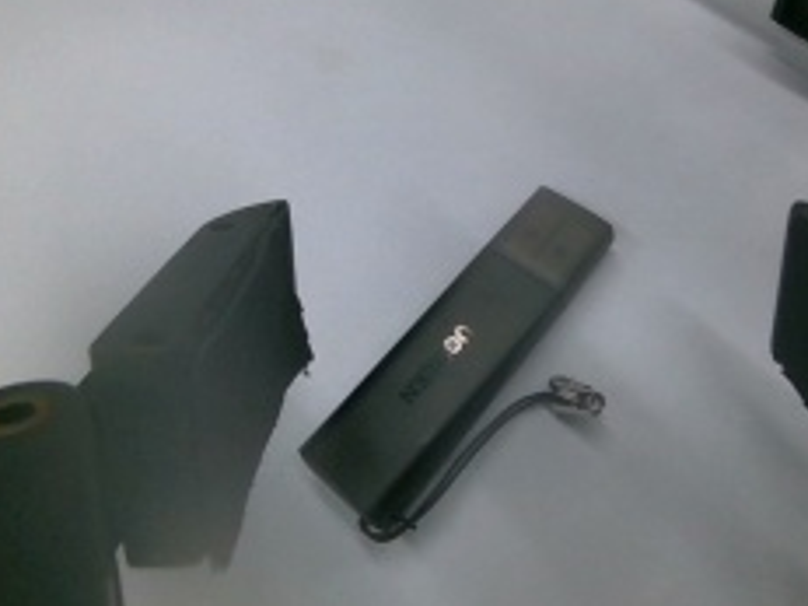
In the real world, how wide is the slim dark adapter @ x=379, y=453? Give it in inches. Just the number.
0.7

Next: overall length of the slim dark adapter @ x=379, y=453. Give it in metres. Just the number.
0.060

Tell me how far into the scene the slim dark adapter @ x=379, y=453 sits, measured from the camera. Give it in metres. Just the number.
0.114

